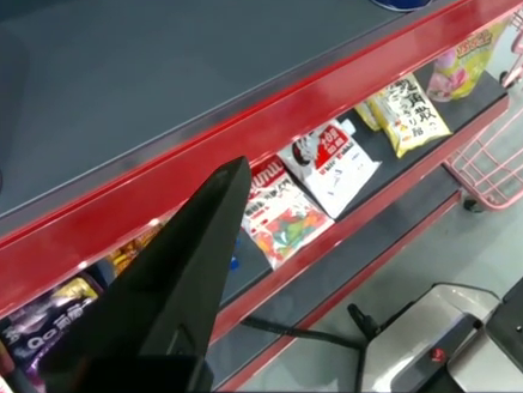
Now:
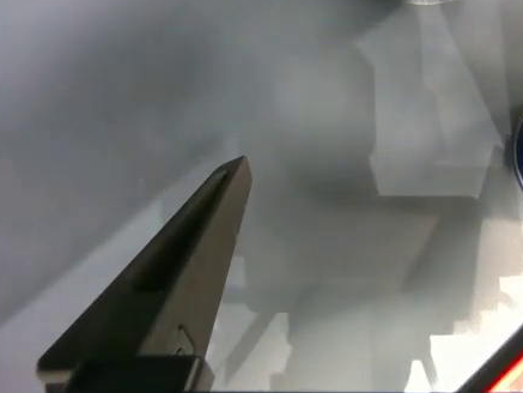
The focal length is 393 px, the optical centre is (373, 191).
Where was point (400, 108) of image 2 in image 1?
out of view
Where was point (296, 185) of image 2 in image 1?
out of view
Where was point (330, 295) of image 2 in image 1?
[284, 2]
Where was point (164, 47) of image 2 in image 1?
out of view
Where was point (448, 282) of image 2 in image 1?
[344, 5]
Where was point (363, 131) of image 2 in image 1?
out of view
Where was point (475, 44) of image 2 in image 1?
out of view
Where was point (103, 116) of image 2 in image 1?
out of view
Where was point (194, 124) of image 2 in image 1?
out of view
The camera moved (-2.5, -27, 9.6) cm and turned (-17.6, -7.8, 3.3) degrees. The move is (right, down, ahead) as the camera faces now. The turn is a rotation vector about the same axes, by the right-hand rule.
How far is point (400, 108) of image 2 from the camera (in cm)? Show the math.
Match in image 1: out of view, so can't triangulate
Depth: about 16.8 cm
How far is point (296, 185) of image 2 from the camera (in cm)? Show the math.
Match in image 1: out of view, so can't triangulate
Depth: about 16.3 cm
